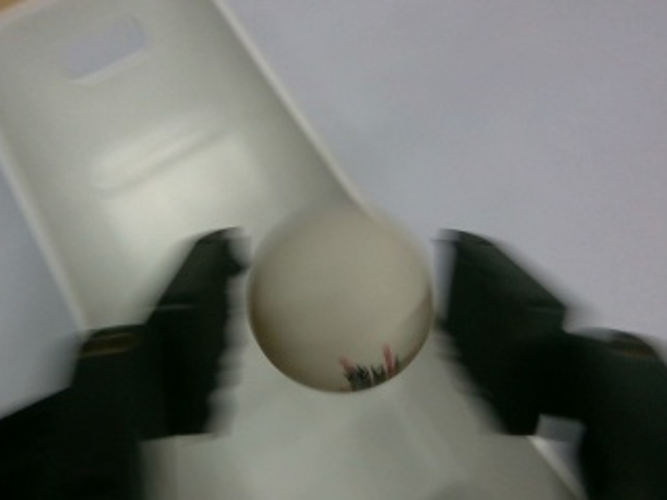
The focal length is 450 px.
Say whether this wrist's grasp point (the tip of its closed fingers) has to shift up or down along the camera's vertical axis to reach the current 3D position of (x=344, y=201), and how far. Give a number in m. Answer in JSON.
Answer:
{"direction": "up", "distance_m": 0.034}

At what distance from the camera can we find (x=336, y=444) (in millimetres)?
209

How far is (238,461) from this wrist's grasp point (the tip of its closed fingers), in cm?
13.5

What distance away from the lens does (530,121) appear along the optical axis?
268 millimetres

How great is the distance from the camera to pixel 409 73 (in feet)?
0.907

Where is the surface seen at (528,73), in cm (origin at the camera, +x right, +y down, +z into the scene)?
(11.6, -10.5, 27.9)

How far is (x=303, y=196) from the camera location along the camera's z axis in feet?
0.809

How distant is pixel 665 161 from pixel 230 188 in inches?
9.47

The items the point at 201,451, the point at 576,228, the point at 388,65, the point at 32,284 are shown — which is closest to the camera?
the point at 201,451

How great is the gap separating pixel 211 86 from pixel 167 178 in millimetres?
57

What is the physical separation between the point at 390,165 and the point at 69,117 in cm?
16.8

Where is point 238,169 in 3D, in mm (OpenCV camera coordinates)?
(-54, -45, 250)

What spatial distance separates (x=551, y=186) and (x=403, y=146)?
83 mm

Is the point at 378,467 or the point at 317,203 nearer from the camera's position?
the point at 378,467

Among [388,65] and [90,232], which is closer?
[90,232]

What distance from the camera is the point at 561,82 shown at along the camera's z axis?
278 millimetres

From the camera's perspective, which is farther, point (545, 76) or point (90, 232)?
point (545, 76)

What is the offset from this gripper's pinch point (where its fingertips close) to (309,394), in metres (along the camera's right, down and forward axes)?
(-0.012, 0.061, 0.101)

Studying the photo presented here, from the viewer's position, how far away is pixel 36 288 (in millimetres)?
227

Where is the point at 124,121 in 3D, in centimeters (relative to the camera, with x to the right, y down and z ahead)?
(-11.3, -6.9, 23.4)

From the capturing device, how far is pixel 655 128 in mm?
269

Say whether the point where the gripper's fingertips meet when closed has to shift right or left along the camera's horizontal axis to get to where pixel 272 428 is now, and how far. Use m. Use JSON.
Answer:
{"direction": "left", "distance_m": 0.030}

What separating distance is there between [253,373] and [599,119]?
9.42 inches

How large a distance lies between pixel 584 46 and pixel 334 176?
17.6cm

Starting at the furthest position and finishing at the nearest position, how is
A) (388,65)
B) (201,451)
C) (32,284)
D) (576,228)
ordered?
1. (388,65)
2. (576,228)
3. (32,284)
4. (201,451)

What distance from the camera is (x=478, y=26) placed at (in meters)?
0.289

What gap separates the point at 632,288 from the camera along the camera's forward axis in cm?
23.8
